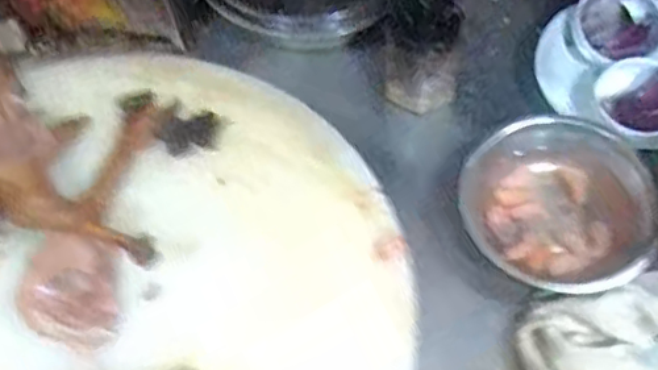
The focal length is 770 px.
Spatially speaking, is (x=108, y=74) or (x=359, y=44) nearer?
(x=108, y=74)

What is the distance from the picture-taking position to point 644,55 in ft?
2.388

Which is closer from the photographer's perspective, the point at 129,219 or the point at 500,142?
the point at 129,219

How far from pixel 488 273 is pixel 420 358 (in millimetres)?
91

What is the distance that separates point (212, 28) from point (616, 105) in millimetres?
400

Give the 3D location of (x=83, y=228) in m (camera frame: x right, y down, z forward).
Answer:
(-0.166, 0.029, 0.524)

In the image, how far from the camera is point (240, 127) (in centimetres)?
60.8

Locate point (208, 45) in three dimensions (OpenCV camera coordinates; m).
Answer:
(-0.123, -0.143, 0.793)

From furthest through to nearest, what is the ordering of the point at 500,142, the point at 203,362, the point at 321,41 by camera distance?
the point at 321,41 > the point at 500,142 > the point at 203,362

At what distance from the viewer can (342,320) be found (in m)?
0.535

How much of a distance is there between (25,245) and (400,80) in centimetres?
37.3

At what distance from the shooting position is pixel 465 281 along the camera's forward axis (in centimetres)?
64.8

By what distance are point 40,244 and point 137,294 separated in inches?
2.90

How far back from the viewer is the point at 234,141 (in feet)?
1.980

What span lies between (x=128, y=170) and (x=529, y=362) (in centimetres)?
33.8

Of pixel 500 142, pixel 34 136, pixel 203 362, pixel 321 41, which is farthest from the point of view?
pixel 321 41

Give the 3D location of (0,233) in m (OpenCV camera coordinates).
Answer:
(-0.229, 0.034, 0.540)

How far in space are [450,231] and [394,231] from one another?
0.349 ft

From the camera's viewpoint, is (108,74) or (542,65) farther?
(542,65)

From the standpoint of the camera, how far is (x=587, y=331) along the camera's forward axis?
597 millimetres

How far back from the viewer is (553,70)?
2.485ft

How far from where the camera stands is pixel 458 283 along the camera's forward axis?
2.128 ft

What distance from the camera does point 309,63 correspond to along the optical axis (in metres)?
0.785
